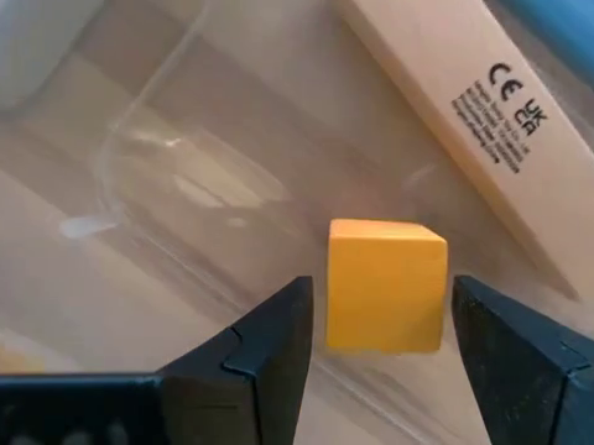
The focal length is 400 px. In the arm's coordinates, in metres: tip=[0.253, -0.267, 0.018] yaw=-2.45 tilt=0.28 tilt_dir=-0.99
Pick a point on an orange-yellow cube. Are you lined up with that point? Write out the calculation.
Orange-yellow cube: at (386, 275)
Spot straight below the gripper: (387, 292)
Offset right in the image ≈ -0.002 m
Offset up in the image ≈ 0.007 m
Image right, in the arm's axes = (cos(yaw), sin(yaw)) = (cos(-2.45), sin(-2.45)) = (-0.770, -0.638)
Image up, in the arm's axes = (-sin(yaw), cos(yaw)) = (0.638, -0.770)
Move = offset right * image right + offset up * image up = -0.002 * (-0.770, -0.638) + 0.007 * (0.638, -0.770) = (0.006, -0.004) m
Target = tip + move = (0.253, -0.267) + (0.006, -0.004) = (0.259, -0.271) m
Length of the move = sqrt(0.006^2 + (-0.004)^2) = 0.007 m
Lined up (within 0.02 m)? 0.007 < 0.02, so yes
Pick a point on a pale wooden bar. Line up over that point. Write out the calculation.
Pale wooden bar: at (489, 136)
Spot straight below the gripper: (387, 292)
Offset right in the image ≈ 0.029 m
Offset up in the image ≈ 0.042 m
Image right, in the arm's axes = (cos(yaw), sin(yaw)) = (cos(-2.45), sin(-2.45)) = (-0.770, -0.638)
Image up, in the arm's axes = (-sin(yaw), cos(yaw)) = (0.638, -0.770)
Move = offset right * image right + offset up * image up = 0.029 * (-0.770, -0.638) + 0.042 * (0.638, -0.770) = (0.004, -0.051) m
Target = tip + move = (0.253, -0.267) + (0.004, -0.051) = (0.257, -0.318) m
Length of the move = sqrt(0.004^2 + (-0.051)^2) = 0.051 m
Lined up before the move (within 0.02 m)? 0.051 >= 0.02, so no
